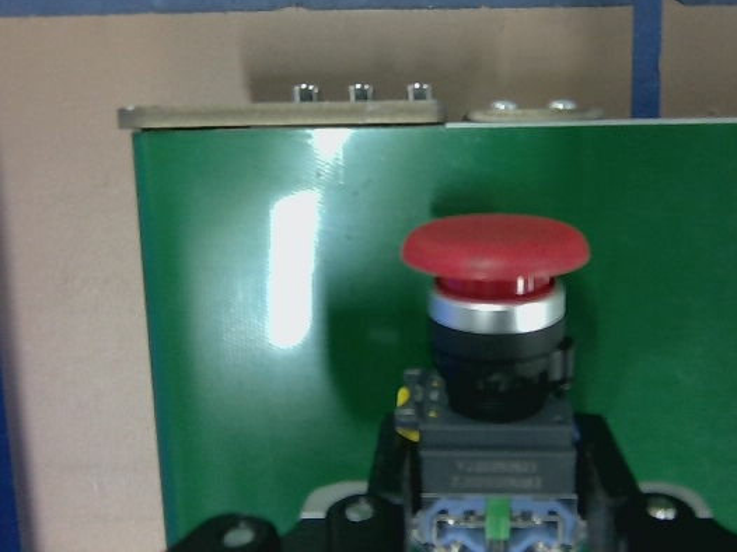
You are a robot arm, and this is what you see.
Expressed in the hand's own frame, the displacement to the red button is 6 mm left, 52 mm up and 20 mm back.
